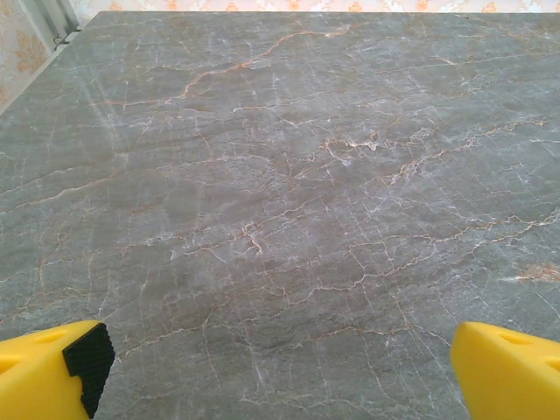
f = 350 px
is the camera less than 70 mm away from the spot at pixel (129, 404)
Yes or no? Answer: No.
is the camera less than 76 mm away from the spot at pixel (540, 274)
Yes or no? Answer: No.
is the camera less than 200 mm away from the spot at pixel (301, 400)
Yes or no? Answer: Yes.
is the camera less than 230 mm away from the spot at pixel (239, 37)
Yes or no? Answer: No.
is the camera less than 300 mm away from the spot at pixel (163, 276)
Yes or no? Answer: Yes.
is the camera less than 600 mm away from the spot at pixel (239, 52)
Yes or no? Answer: Yes.
